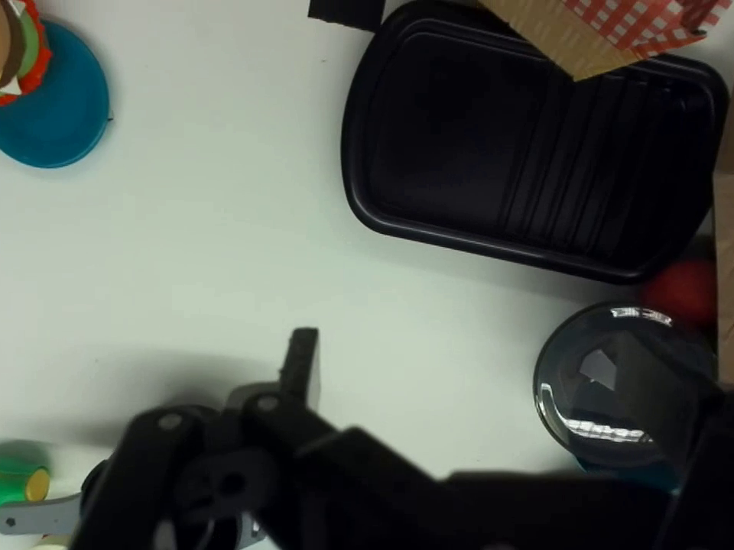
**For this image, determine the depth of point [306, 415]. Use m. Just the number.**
0.113

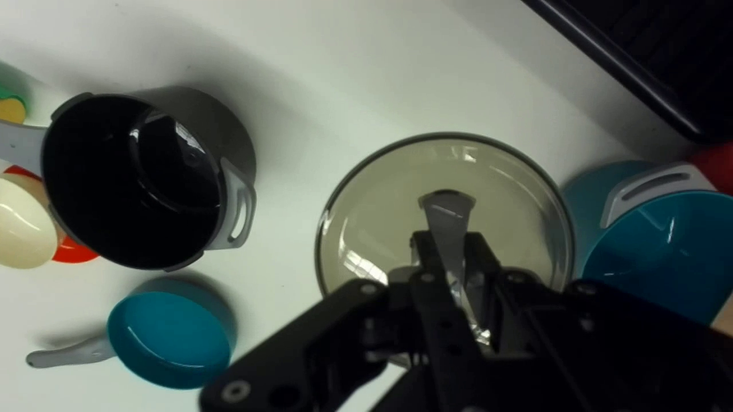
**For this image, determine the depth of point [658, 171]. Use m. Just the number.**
0.247

